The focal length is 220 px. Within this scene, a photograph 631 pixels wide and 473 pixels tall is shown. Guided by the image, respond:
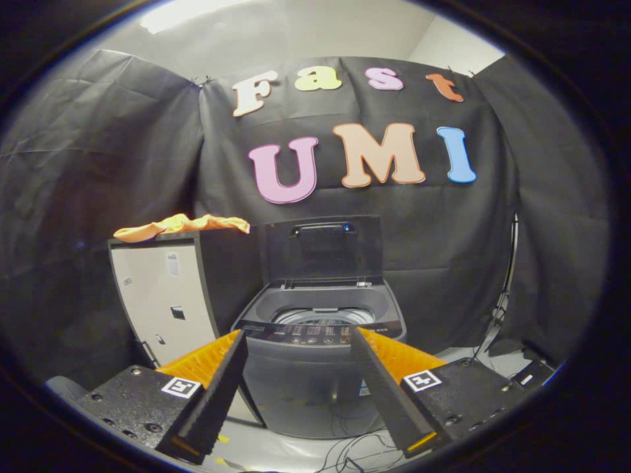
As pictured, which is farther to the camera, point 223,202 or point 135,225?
point 223,202

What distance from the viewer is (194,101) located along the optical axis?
32.22 inches

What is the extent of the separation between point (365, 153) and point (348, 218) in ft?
1.218

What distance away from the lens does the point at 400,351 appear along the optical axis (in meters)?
0.101

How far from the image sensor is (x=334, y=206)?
2.756ft

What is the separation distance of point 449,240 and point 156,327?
1099 mm

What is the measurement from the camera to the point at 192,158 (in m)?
0.851

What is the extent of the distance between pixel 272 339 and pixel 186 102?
4.199 ft

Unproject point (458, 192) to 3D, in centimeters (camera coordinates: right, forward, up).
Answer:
(61.1, 75.4, 22.1)

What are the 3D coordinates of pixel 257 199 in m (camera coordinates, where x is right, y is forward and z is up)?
(-0.251, 0.901, 0.188)

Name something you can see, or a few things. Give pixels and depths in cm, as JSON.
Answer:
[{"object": "dark grey top-loading washing machine", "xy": [316, 368], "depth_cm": 34.3}, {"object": "pale cabinet", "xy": [163, 302], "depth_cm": 40.6}, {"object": "orange clothes", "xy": [183, 226], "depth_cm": 40.0}]

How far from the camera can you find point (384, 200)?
2.640 ft

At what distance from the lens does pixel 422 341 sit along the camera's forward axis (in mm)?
847

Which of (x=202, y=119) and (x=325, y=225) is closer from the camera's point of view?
(x=325, y=225)

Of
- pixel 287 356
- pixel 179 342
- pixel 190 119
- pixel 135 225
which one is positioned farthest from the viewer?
pixel 190 119

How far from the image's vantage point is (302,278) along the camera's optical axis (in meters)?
0.667

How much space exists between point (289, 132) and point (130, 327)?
1.079m

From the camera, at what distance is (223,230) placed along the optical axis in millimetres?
460
